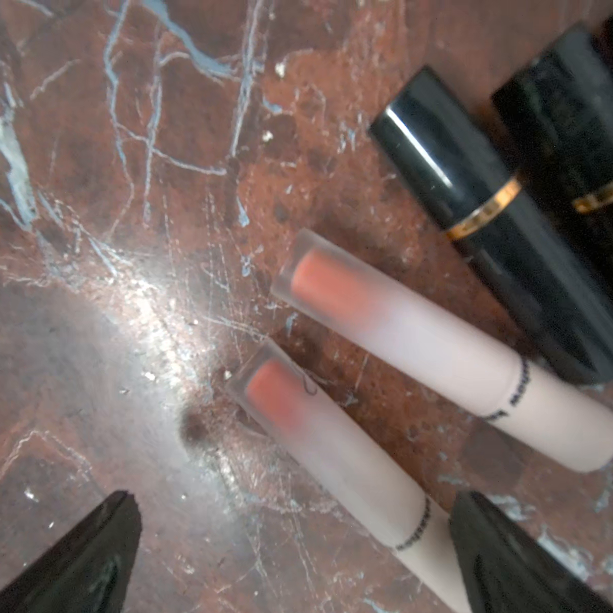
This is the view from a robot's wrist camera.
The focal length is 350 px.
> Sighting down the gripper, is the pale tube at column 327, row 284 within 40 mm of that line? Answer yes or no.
no
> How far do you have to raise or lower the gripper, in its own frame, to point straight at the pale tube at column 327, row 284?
up: 55 mm
